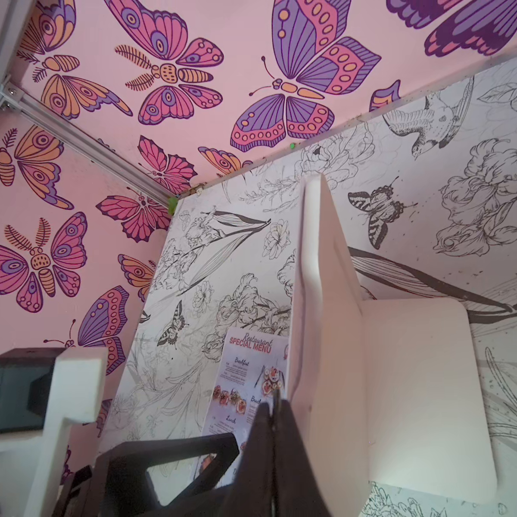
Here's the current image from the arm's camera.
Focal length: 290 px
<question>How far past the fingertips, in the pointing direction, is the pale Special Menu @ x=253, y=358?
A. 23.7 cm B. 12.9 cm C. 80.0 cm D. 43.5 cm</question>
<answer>A</answer>
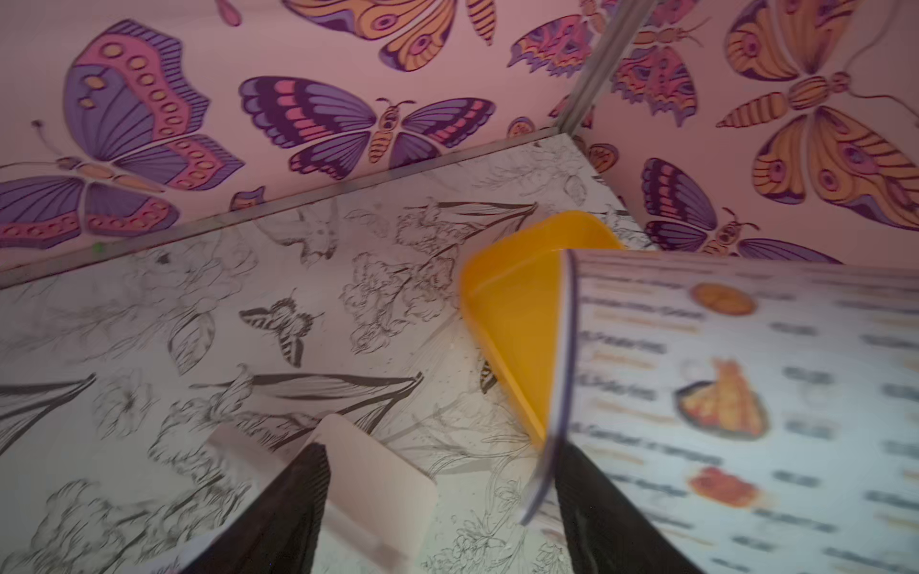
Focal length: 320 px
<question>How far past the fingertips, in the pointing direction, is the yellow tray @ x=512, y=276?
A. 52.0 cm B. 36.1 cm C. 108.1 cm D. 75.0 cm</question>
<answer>B</answer>
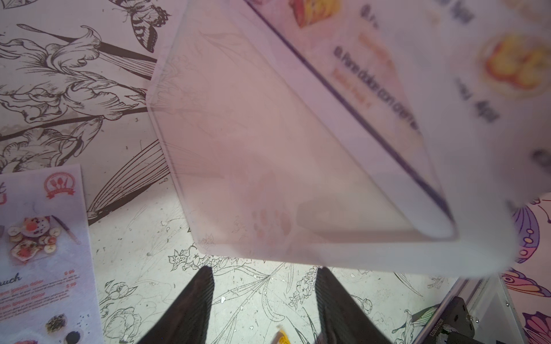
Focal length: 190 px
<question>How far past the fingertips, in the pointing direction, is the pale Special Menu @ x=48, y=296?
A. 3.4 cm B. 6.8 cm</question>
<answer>A</answer>
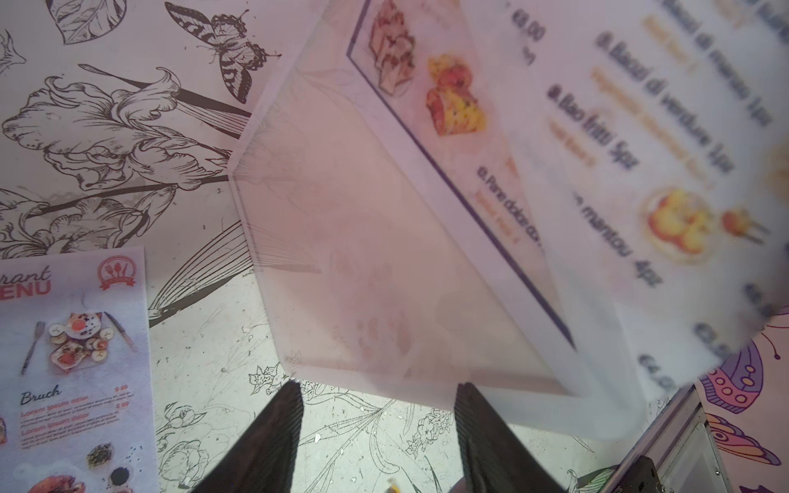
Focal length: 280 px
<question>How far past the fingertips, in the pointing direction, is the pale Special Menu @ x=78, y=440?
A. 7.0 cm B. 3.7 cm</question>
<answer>B</answer>
